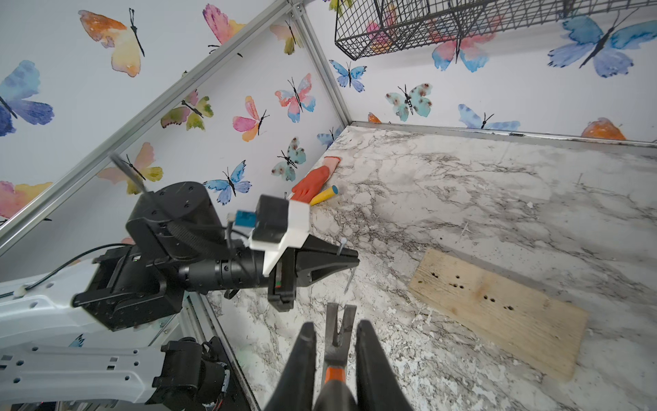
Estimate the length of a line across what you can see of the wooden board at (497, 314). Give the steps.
True size ~ 8.3 cm
Opposite edges: (487, 338), (513, 281)
Size in pixels = sqrt((513 - 487)**2 + (338 - 281)**2) = 63 px
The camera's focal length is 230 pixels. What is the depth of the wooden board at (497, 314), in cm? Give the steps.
Depth = focal length * true size / size in pixels = 230 * 8.3 / 63 = 30.3 cm
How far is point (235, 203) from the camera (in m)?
0.732
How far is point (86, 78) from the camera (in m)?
0.464
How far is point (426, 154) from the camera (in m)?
0.598
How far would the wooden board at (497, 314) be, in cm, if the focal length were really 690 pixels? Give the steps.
Depth = focal length * true size / size in pixels = 690 * 8.3 / 63 = 90.9 cm
